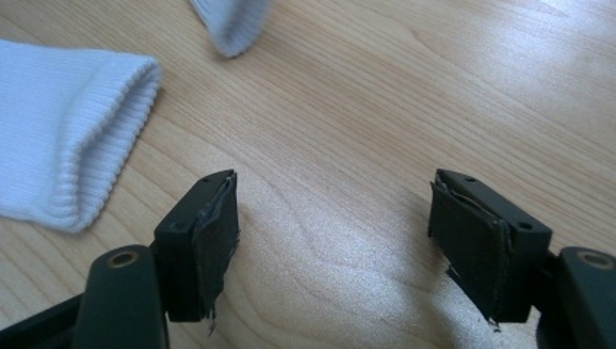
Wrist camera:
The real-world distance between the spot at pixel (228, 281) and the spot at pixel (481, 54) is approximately 5.5 inches.
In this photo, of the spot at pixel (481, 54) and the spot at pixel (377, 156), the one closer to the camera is the spot at pixel (377, 156).
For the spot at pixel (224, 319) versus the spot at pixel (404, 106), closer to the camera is the spot at pixel (224, 319).
